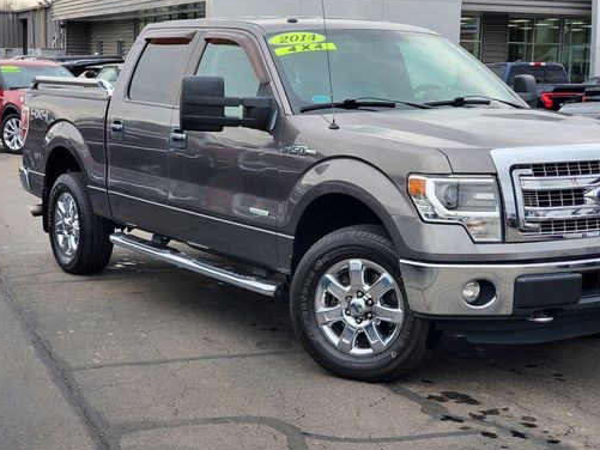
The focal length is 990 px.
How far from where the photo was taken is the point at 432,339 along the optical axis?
531 centimetres

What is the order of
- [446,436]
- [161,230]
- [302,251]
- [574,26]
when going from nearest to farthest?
[446,436], [302,251], [161,230], [574,26]

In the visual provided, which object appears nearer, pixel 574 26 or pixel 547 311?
pixel 547 311

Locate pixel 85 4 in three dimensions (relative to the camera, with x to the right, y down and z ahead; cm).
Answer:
(-960, -991, 4472)

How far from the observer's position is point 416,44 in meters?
6.69

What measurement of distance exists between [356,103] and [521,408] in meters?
2.07

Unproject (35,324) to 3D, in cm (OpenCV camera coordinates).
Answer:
(-175, 66, 664)

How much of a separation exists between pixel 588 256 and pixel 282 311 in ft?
8.81

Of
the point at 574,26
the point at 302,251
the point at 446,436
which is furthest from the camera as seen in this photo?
the point at 574,26

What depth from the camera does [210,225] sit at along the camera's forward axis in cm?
643

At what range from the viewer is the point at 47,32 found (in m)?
58.1

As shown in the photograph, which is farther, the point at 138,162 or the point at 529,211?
the point at 138,162

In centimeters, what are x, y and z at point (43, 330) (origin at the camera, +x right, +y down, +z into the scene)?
(-166, 69, 650)

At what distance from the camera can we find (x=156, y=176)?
274 inches

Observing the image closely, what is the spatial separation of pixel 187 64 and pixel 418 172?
2.54m

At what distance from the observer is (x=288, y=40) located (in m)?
6.31

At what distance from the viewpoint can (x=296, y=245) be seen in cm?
579

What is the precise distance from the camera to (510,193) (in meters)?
4.87

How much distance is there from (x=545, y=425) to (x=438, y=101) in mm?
2283

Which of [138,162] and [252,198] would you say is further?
[138,162]

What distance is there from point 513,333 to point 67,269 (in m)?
4.41

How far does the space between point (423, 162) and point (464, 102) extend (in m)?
1.45

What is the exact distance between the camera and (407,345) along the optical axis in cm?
518
